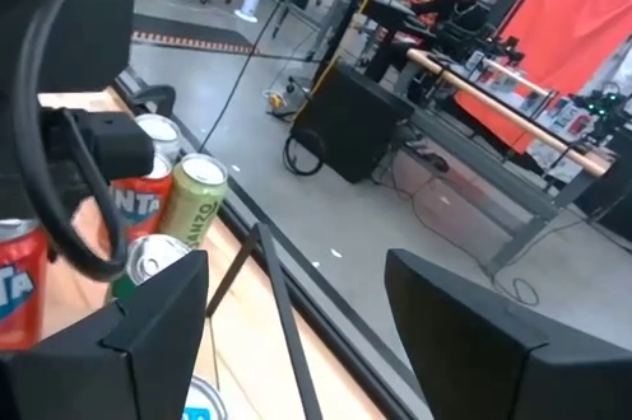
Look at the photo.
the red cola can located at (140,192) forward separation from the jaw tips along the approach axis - 30.3 centimeters
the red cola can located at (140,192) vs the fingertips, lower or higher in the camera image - higher
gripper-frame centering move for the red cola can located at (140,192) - left by 13.8 centimeters, down by 9.2 centimeters
